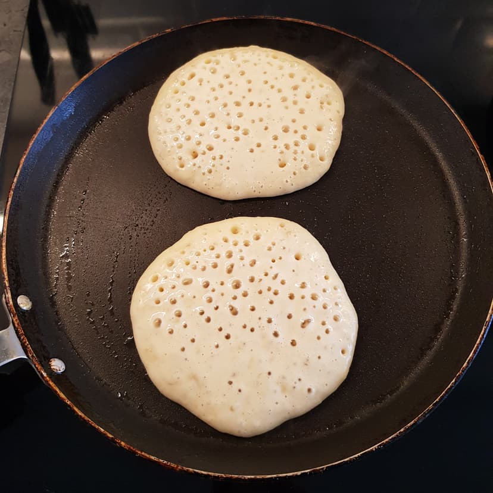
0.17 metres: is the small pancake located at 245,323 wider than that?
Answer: No
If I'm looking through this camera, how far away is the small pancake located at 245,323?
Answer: Estimated at 36.8 centimetres.
